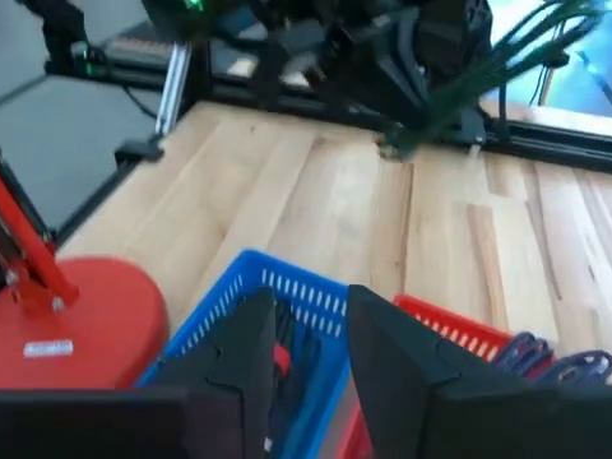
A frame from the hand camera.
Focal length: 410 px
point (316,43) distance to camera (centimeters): 24.2
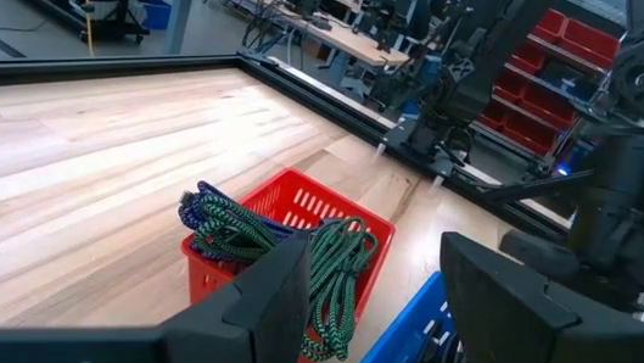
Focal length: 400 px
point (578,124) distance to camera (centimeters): 328.9
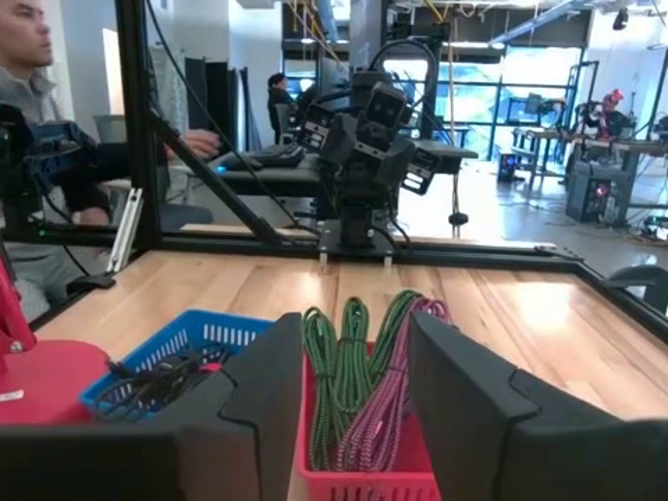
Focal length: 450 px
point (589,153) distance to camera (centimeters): 480.5
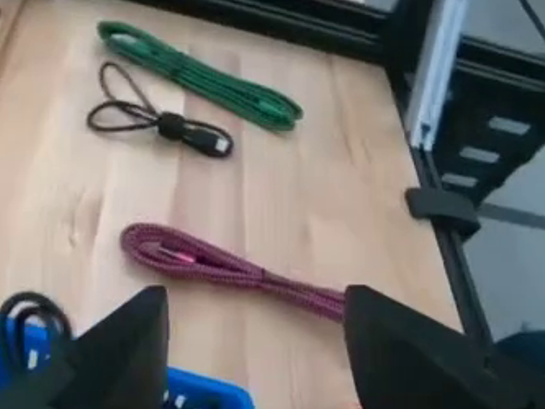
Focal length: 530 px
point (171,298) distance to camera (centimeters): 29.3
